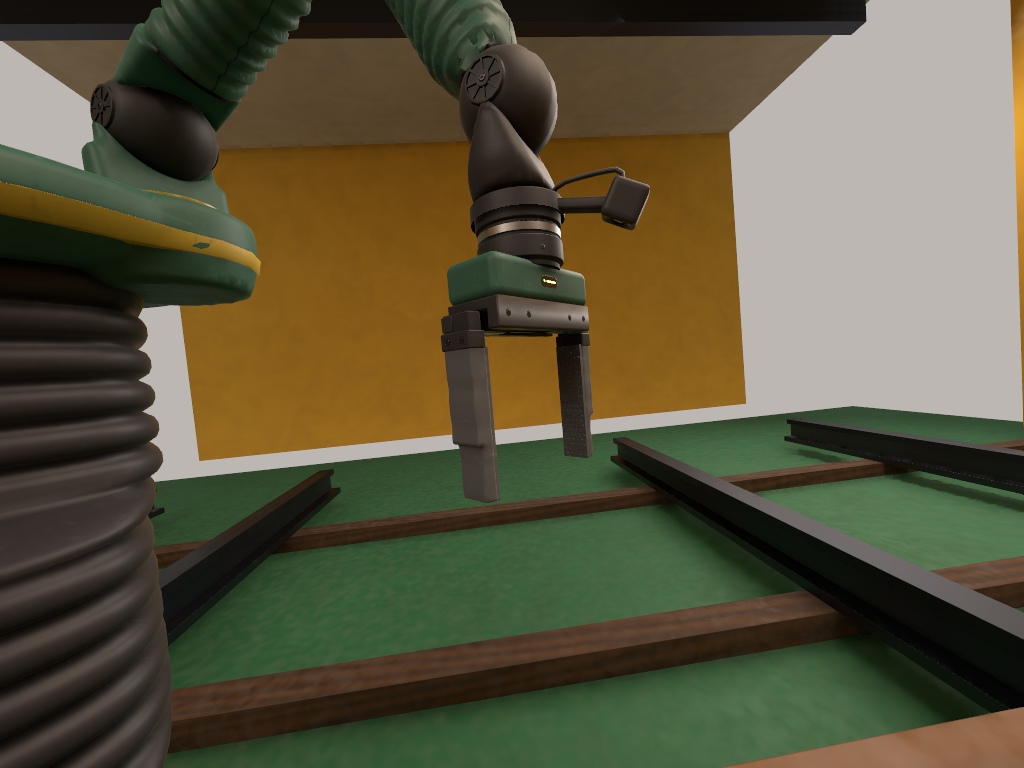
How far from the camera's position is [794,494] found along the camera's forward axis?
2357 millimetres

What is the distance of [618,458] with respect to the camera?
3.087m

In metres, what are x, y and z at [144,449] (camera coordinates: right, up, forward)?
(-0.435, -0.078, 0.444)

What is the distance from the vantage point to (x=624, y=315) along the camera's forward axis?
603.5cm

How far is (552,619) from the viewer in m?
1.403

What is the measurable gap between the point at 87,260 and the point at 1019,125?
5.197m

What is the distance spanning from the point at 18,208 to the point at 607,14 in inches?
195.19

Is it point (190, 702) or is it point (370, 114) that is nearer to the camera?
point (190, 702)

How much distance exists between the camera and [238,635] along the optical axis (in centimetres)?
147.3

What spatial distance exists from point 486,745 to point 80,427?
111.4cm

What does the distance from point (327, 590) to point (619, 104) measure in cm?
638.3

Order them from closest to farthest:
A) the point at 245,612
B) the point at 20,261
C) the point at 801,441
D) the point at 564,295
1. the point at 564,295
2. the point at 20,261
3. the point at 245,612
4. the point at 801,441

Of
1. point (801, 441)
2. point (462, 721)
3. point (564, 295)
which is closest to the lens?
point (564, 295)

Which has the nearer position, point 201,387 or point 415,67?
point 415,67

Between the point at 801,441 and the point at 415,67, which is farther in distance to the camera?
the point at 415,67

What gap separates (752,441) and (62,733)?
4.447 m

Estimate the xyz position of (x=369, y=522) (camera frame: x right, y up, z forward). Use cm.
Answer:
(-87.0, -84.6, 228.6)

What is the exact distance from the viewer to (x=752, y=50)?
444.9 cm

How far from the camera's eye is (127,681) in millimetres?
354

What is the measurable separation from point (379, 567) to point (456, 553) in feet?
1.281

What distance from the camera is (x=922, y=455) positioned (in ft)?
7.721

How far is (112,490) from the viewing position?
0.390 meters

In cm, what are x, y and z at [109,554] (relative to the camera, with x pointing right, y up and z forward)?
(-37.6, -15.9, 35.0)
